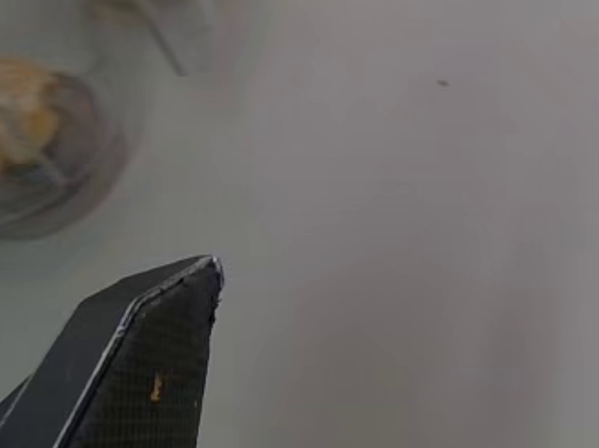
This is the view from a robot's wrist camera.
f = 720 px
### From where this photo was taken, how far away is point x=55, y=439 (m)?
About 0.062 metres

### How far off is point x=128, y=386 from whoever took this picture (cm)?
About 7.2 centimetres

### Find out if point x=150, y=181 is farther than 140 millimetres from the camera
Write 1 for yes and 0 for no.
1

